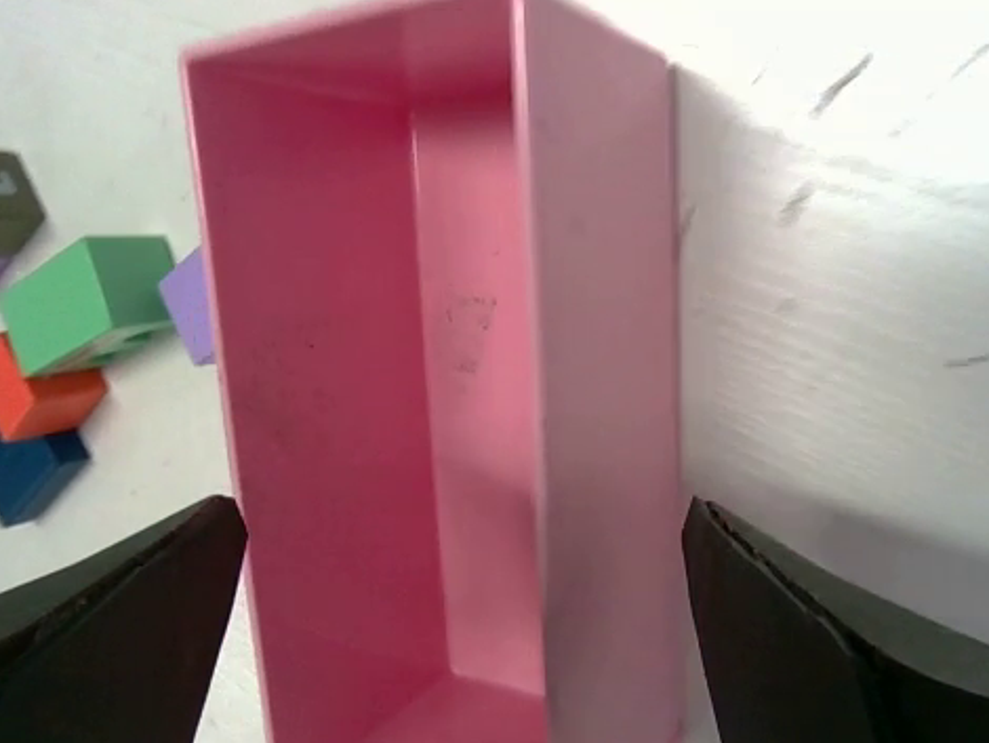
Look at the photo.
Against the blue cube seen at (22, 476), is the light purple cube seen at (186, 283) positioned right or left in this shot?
right
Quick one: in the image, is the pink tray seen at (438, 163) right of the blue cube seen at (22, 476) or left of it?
right
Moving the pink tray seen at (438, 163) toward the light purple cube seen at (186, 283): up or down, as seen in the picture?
down
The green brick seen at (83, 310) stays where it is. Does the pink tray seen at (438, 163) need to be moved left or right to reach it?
left
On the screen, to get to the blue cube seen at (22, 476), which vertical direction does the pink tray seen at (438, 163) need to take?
down
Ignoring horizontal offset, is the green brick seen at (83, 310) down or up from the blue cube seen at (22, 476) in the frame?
up
